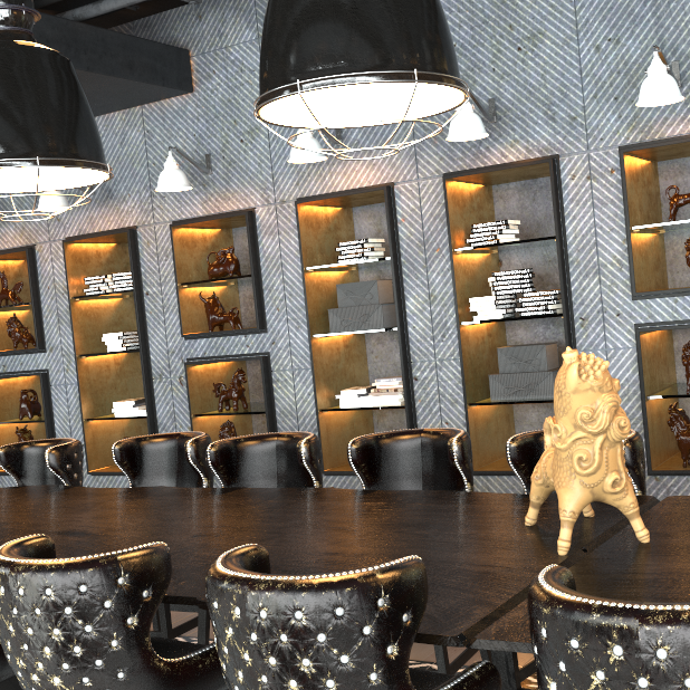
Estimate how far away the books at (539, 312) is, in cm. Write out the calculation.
Edge pixels: (517, 312), (562, 311)
True span ~ 26.9 cm
Span in pixels = sqrt((562 - 517)**2 + (312 - 311)**2) = 45 px
Focal length ~ 990 px
Depth = focal length * true span / span in pixels = 990 * 26.9 / 45 = 591.8 cm
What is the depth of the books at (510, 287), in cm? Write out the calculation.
Edge pixels: (492, 288), (533, 286)
True span ~ 25.3 cm
Span in pixels = sqrt((533 - 492)**2 + (288 - 286)**2) = 41 px
Depth = focal length * true span / span in pixels = 990 * 25.3 / 41 = 610.9 cm
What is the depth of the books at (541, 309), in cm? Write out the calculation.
Edge pixels: (515, 310), (561, 308)
True span ~ 27.6 cm
Span in pixels = sqrt((561 - 515)**2 + (310 - 308)**2) = 46 px
Depth = focal length * true span / span in pixels = 990 * 27.6 / 46 = 594.0 cm
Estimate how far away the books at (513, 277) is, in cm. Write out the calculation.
Edge pixels: (488, 278), (533, 275)
True span ~ 27.7 cm
Span in pixels = sqrt((533 - 488)**2 + (278 - 275)**2) = 45 px
Depth = focal length * true span / span in pixels = 990 * 27.7 / 45 = 609.4 cm
